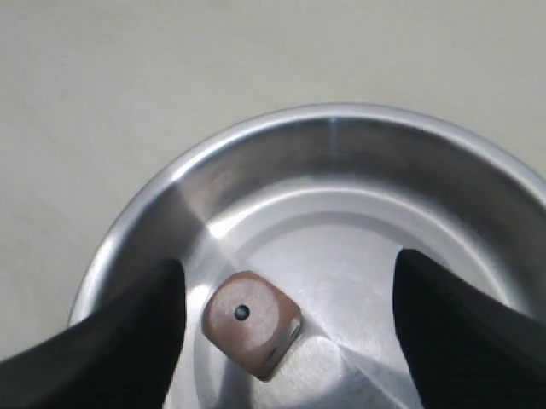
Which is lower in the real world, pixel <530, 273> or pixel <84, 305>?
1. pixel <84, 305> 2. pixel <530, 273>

2

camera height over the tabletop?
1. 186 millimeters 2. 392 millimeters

1

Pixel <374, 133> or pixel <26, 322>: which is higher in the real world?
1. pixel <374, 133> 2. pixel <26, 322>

1

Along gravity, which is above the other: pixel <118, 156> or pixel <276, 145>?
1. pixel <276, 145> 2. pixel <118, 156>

1

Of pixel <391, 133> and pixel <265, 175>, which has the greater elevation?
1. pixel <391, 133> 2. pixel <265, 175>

1

